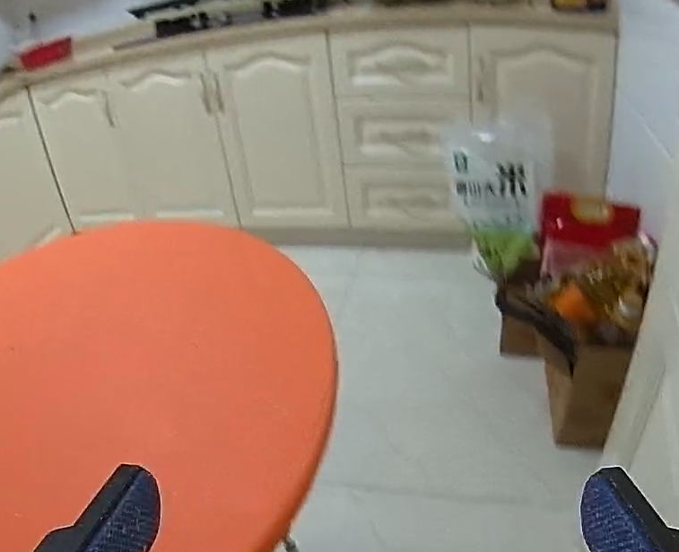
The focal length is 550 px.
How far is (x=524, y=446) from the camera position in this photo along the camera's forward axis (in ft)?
3.763

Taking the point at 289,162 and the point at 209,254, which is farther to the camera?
the point at 289,162

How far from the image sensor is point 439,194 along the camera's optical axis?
1.714 meters

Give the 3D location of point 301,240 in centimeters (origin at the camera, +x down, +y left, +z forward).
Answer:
(-12.7, 13.3, 195.9)

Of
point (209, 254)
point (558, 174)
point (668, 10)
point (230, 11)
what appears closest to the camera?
point (209, 254)

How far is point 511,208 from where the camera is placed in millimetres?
1546

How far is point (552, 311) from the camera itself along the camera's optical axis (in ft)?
3.540

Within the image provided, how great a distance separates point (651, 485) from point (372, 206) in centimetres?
134.2

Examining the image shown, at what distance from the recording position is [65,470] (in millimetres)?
340

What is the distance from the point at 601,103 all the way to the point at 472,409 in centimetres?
92.6

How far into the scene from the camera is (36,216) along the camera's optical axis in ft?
6.577

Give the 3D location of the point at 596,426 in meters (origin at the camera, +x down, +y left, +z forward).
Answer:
(0.317, -0.552, 1.068)

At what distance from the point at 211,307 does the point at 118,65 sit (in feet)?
5.259

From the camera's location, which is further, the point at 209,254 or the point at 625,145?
the point at 625,145

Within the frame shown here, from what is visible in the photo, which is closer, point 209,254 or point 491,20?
point 209,254

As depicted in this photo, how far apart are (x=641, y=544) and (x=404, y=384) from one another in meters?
1.313

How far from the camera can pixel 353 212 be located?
6.040 feet

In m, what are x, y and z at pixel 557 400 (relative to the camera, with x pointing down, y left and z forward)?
(0.273, -0.485, 1.146)

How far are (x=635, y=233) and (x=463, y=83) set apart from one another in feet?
2.136

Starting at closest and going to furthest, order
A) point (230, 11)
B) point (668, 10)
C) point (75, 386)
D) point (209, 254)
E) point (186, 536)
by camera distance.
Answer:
1. point (186, 536)
2. point (75, 386)
3. point (209, 254)
4. point (668, 10)
5. point (230, 11)

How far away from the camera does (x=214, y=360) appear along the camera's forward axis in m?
0.425

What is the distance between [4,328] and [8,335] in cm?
1.7

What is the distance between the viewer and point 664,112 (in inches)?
36.77
